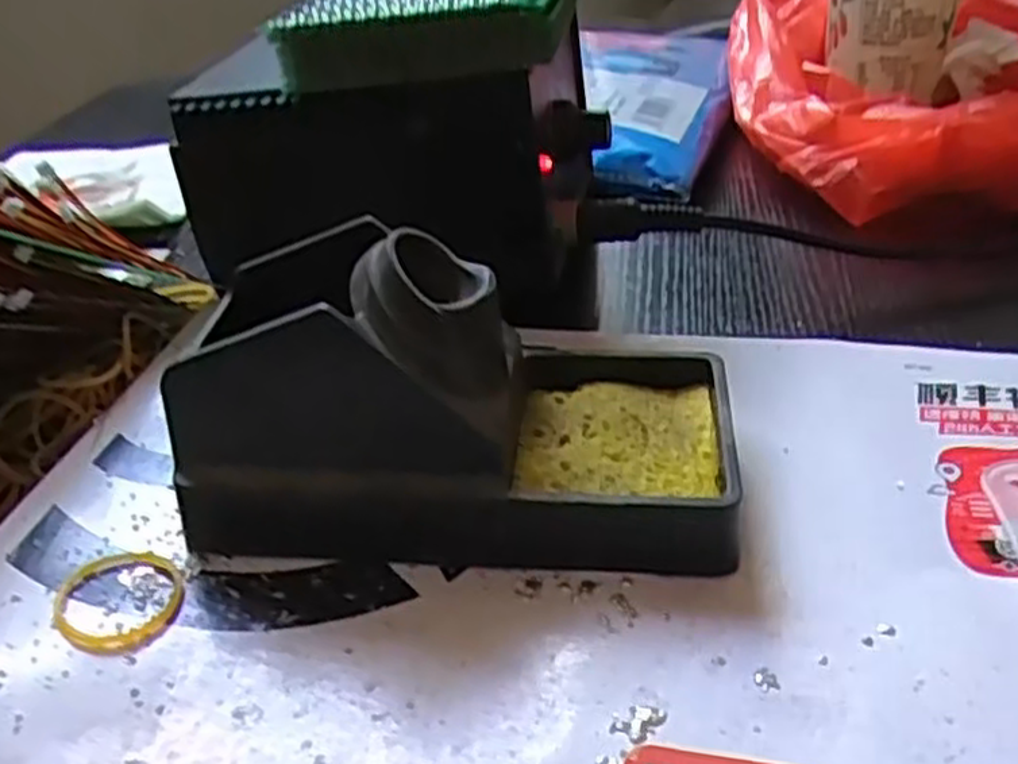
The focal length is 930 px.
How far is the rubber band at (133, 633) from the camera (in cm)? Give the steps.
Endpoints: (52, 602), (183, 601)
True size ≈ 3.4 cm
Size in pixels = √((183 − 52)² + (602 − 601)²) = 131 px
Distance = focal length × true size ÷ size in pixels = 930 × 3.4 ÷ 131 = 24.1 cm
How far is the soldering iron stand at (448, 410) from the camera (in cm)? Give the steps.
Endpoints: (159, 388), (727, 399)
True size ≈ 15.8 cm
Size in pixels = √((727 − 159)² + (399 − 388)²) = 568 px
Distance = focal length × true size ÷ size in pixels = 930 × 15.8 ÷ 568 = 25.9 cm
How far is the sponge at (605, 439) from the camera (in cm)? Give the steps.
Endpoints: (518, 441), (718, 446)
True size ≈ 5.8 cm
Size in pixels = √((718 − 518)² + (446 − 441)²) = 200 px
Distance = focal length × true size ÷ size in pixels = 930 × 5.8 ÷ 200 = 27.0 cm
